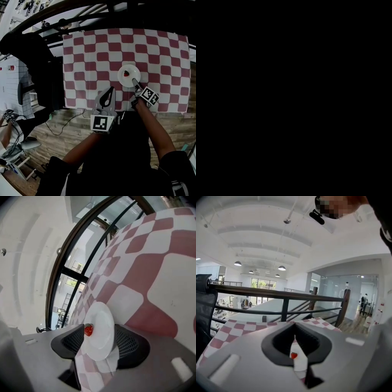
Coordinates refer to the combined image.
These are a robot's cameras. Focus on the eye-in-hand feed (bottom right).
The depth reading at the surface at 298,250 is 315 centimetres.
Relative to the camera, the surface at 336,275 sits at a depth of 330 centimetres.
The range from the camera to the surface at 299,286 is 413 centimetres.
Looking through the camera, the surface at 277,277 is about 522 centimetres away.
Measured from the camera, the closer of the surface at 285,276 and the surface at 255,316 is the surface at 255,316.
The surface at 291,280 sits 516 centimetres from the camera.
